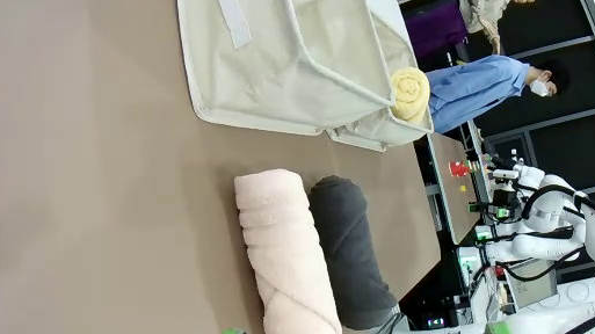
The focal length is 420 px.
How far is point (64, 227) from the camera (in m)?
0.246
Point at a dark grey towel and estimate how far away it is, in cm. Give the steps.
Position in the image: (364, 300)
Endpoints: (332, 177), (372, 326)
Size in pixels = √((372 − 332)² + (326 − 177)²) = 154 px
Actual size ≈ 20.5 cm
Depth = focal length × actual size ÷ size in pixels = 420 × 20.5 ÷ 154 = 55.9 cm
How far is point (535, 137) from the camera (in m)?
3.964
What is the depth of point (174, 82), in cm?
38.0
